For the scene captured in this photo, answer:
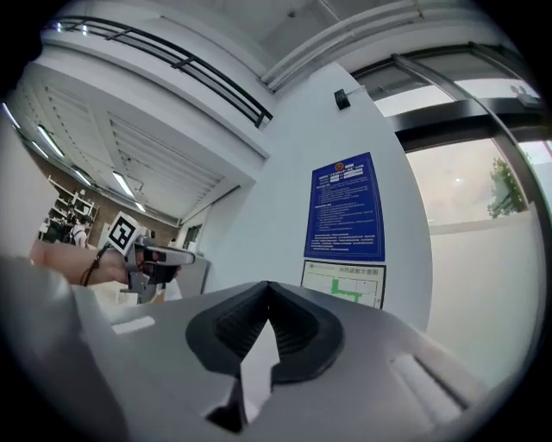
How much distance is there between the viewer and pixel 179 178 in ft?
6.022

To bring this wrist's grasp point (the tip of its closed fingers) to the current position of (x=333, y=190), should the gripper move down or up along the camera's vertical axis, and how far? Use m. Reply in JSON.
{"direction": "up", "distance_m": 0.178}

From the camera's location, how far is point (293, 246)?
58.5cm

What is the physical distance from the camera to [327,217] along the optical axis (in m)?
0.510

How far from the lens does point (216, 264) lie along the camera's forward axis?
113.6 cm

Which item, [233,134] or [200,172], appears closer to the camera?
[233,134]

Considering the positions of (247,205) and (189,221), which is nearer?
(247,205)

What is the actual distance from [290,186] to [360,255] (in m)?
0.541

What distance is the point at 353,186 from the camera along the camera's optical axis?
1.547 feet

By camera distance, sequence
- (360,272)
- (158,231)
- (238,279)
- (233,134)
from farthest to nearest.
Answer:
(158,231) > (233,134) > (238,279) > (360,272)

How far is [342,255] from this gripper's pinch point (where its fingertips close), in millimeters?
398

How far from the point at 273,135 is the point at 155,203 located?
14.490 ft

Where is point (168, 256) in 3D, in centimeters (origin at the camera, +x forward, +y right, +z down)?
(21.6, -21.6, 7.7)

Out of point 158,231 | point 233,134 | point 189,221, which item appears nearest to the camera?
point 233,134

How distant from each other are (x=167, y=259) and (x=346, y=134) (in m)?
0.892

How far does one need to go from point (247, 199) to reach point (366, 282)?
3.441ft

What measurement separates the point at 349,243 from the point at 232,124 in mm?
1189

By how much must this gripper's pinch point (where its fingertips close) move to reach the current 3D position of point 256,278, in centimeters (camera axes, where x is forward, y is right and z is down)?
(57.8, -9.5, 27.8)

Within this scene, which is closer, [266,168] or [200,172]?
[266,168]

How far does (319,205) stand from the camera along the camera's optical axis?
56.2cm

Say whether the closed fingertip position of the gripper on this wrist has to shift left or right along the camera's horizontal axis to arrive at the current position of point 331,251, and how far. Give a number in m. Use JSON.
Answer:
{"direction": "right", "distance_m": 0.214}

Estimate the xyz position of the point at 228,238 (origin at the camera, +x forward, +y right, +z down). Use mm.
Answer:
(1136, -416, 179)

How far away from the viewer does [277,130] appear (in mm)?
1318

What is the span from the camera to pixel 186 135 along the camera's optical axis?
2.491ft

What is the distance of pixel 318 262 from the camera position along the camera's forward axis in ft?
1.543

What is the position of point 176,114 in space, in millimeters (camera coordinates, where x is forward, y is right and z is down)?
(687, -750, -795)

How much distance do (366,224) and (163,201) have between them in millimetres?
4455
